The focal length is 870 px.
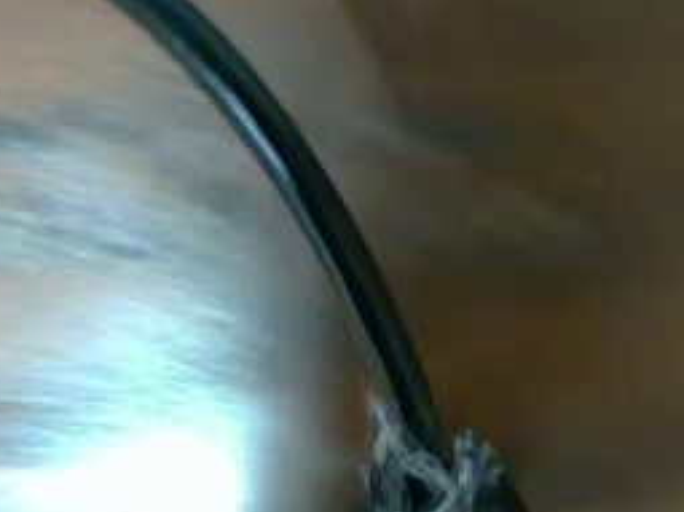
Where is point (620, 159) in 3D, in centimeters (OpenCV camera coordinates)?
(3.0, -1.0, 9.1)

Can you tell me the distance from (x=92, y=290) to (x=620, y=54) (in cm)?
6.4

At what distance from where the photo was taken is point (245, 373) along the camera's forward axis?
0.102m

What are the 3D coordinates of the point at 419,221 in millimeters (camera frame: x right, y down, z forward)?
(9, -4, 96)

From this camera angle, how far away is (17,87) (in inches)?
3.88

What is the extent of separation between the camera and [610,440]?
9.8cm

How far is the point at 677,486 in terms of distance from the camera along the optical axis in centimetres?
9.8

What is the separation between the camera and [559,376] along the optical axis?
0.097 m

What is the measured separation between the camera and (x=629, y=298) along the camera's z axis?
3.70 inches

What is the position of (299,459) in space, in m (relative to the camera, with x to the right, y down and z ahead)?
(-0.005, 0.024, 0.104)

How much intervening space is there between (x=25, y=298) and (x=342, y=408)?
39 mm

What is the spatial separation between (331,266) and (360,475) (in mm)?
25

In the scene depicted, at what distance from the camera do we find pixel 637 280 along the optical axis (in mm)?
94

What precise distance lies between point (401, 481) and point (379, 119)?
39 mm

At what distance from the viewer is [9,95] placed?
0.099m

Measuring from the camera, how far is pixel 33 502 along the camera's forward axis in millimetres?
109

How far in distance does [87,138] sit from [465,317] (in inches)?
1.83
